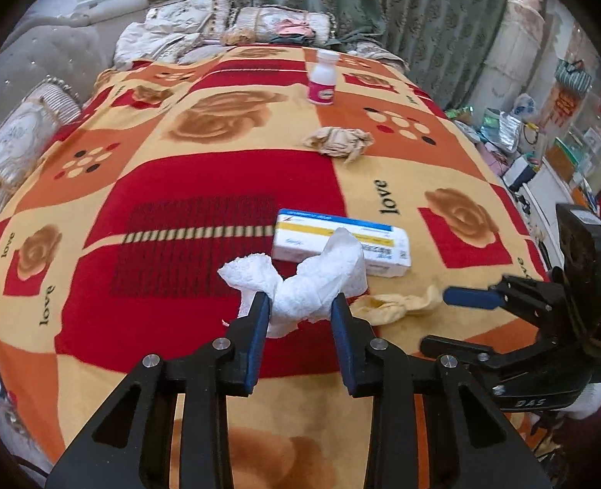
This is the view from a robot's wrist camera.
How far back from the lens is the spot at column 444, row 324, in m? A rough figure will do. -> around 0.19 m
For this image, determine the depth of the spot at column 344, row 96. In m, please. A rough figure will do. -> around 0.42 m
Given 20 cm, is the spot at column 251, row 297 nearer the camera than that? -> yes
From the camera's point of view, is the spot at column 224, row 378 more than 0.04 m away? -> yes
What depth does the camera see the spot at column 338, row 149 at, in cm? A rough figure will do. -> around 27 cm
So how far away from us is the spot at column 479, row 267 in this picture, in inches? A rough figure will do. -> around 9 in
